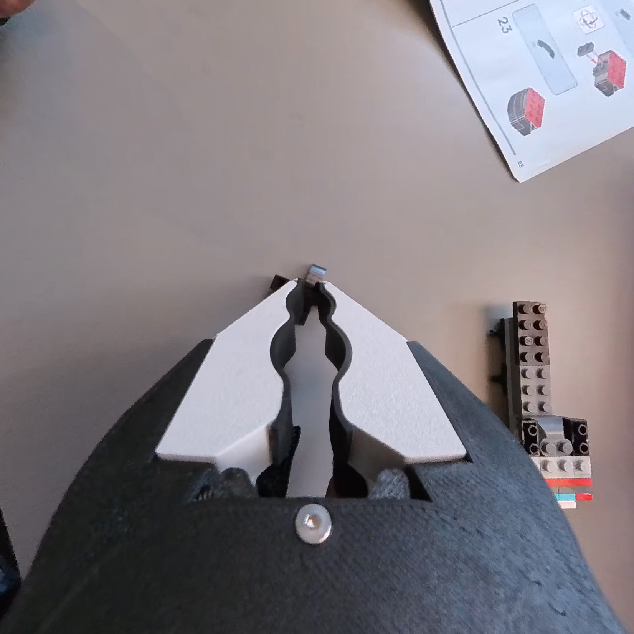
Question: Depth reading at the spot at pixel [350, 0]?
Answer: The depth is 18 cm.

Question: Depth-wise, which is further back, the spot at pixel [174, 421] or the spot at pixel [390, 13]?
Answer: The spot at pixel [390, 13] is deeper.

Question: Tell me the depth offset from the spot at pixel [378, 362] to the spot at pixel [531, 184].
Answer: Close to 9 cm.

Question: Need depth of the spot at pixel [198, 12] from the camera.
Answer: Around 17 cm.

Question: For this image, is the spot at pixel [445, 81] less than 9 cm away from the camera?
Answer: no

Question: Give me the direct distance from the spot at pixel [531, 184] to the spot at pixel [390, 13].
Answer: It's about 13 cm.

